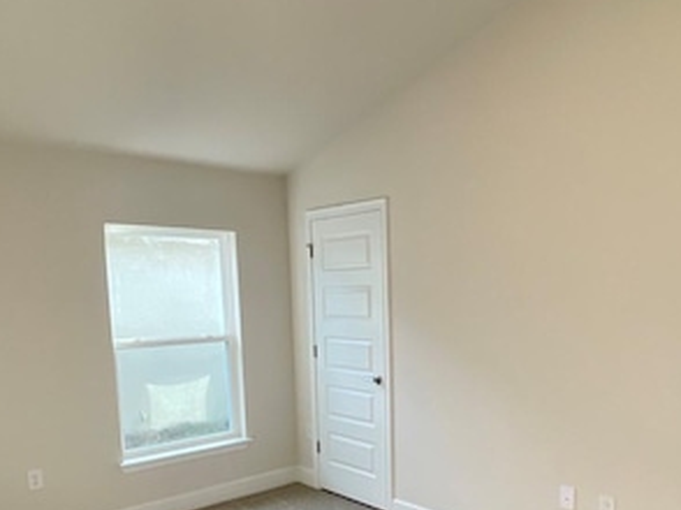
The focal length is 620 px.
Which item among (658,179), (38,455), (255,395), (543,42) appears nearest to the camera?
(658,179)

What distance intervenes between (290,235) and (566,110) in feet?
7.68

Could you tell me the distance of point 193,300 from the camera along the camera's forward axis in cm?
442

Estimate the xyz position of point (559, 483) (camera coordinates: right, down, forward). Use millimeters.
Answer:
(1097, 1138, 2829)

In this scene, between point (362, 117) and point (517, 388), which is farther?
point (362, 117)

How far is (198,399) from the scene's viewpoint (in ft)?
14.4

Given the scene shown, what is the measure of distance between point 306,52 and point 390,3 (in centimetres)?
48

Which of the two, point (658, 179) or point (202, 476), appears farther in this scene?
point (202, 476)

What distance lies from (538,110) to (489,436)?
1677mm

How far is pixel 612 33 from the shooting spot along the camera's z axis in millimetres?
2766

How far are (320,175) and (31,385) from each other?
2.18 metres

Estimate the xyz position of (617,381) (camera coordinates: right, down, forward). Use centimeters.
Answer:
(127, 57, 263)

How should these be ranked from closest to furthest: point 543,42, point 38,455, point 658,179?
point 658,179, point 543,42, point 38,455

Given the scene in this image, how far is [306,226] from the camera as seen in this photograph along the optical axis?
453 cm

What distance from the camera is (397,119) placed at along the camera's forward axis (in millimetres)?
3766

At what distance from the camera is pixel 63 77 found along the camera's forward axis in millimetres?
3220

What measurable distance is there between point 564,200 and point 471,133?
2.24 feet

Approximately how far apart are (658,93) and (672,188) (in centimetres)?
40

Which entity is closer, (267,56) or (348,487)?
(267,56)

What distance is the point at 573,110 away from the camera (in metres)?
2.90

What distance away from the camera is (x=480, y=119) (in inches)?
130

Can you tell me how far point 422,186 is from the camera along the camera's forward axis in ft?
11.8

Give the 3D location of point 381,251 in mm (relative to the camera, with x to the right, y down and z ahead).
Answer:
(267, 5, 3853)
